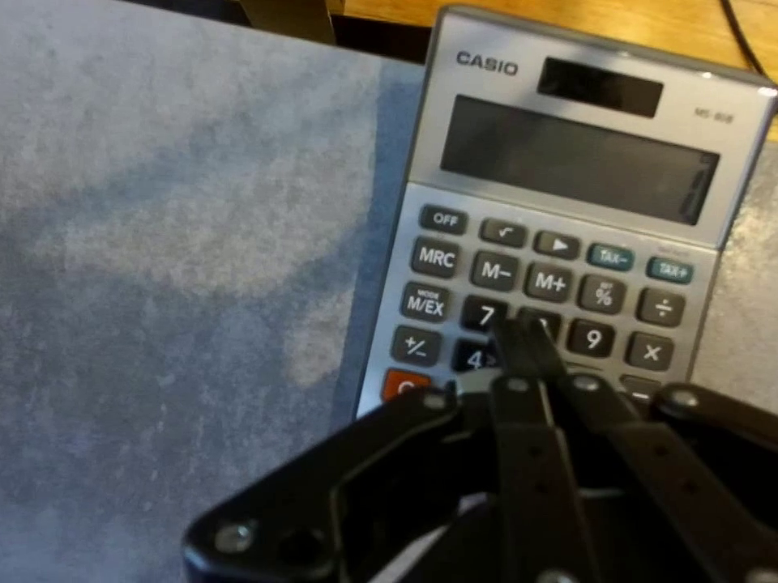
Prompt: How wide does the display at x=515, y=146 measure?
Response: Around 2.2cm

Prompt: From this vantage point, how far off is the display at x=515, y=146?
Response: Around 18.2cm

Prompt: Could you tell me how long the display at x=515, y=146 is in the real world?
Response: Around 8.2cm

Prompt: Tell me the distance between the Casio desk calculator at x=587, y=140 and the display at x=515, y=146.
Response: Around 2.2cm

